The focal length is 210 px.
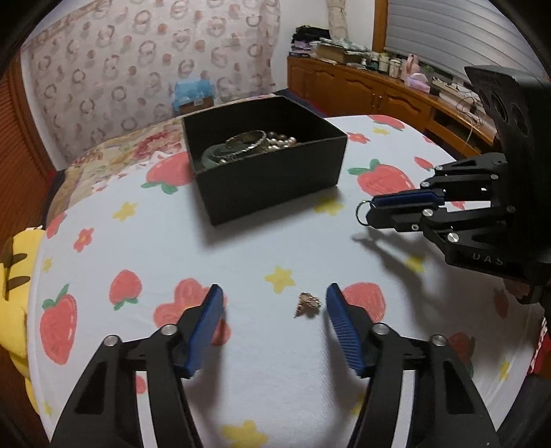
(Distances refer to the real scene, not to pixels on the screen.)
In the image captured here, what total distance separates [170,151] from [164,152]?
0.033 meters

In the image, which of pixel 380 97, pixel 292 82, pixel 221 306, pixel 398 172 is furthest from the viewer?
pixel 292 82

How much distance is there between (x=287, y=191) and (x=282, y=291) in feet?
0.278

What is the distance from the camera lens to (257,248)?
16.1 cm

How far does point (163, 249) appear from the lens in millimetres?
161

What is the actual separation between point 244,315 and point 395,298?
0.108 meters

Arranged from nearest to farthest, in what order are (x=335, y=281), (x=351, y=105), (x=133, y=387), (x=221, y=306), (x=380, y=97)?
(x=133, y=387)
(x=221, y=306)
(x=335, y=281)
(x=380, y=97)
(x=351, y=105)

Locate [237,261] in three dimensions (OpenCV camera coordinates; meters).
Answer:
(-0.028, 0.020, 0.154)

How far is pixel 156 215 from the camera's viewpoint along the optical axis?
0.184 m

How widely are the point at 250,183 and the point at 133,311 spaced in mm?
135

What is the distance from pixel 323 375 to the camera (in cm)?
10.5

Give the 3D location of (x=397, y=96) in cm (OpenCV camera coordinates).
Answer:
(76.0, -85.9, 94.5)

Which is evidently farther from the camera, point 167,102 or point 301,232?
point 167,102

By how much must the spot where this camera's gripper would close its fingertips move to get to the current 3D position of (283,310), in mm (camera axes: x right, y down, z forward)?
(6, 15, 1)

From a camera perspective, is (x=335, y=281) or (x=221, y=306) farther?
(x=335, y=281)

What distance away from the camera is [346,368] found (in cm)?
10.7

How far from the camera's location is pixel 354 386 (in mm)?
99

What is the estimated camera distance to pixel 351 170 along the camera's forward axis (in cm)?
22.2

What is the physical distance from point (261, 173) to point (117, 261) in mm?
150

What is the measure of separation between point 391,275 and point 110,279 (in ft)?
0.768

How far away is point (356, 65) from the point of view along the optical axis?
113.3 centimetres

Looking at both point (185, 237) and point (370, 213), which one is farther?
point (185, 237)

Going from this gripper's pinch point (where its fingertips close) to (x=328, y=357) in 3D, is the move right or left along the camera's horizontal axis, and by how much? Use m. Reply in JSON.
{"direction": "right", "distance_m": 0.033}

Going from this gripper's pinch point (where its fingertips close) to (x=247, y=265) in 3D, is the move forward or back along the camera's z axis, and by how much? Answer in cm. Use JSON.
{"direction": "forward", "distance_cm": 2.2}

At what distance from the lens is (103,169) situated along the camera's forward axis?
74.6 centimetres

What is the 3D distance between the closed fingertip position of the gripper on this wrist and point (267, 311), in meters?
0.016

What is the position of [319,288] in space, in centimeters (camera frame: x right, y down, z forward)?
(3.1, 3.7, 14.1)
